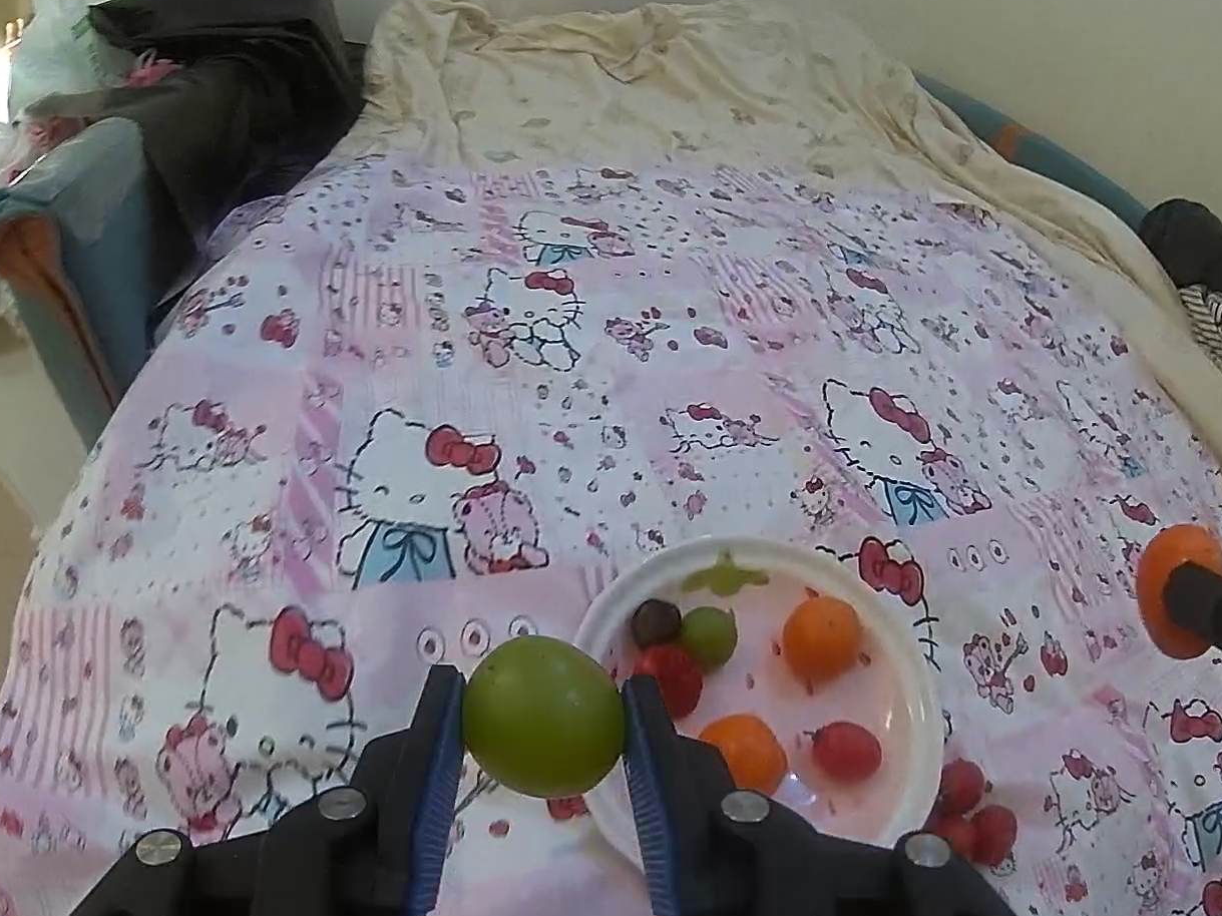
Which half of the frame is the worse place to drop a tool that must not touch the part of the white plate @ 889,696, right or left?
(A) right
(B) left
(A)
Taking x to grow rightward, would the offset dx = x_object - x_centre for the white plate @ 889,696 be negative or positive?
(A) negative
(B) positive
(B)
